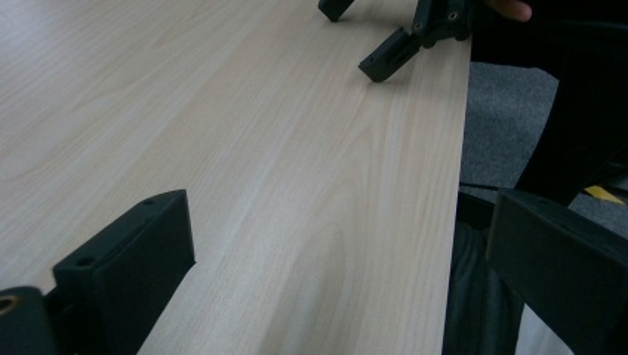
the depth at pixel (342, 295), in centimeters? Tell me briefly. Around 15.3 cm.
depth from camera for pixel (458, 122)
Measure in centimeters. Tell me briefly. The depth is 22.7 cm.
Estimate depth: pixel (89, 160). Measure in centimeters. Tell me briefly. 19.7 cm.
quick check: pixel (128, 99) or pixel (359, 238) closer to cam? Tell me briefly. Looks like pixel (359, 238).
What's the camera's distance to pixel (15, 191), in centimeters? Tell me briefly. Pixel (15, 191) sits about 18.2 cm away.
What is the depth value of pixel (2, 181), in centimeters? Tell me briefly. That's 18.7 cm.
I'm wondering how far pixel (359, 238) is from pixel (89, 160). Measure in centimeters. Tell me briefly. It comes to 17.0 cm.
